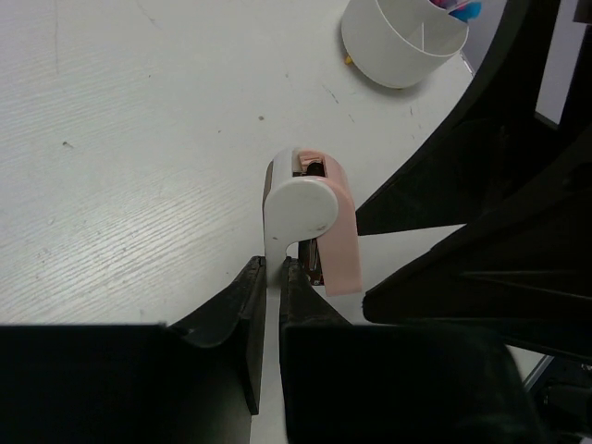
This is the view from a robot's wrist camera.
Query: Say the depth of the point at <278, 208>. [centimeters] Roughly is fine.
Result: Estimated at 13 centimeters.
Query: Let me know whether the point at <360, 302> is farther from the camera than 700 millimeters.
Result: nope
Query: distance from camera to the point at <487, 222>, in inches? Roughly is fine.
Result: Estimated at 4 inches.
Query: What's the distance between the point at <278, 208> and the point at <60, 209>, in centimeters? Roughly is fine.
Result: Roughly 30 centimeters in a straight line.
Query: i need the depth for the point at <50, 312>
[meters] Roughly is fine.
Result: Close to 0.32 meters.
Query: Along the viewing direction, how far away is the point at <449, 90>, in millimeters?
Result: Somewhere near 568 millimeters.
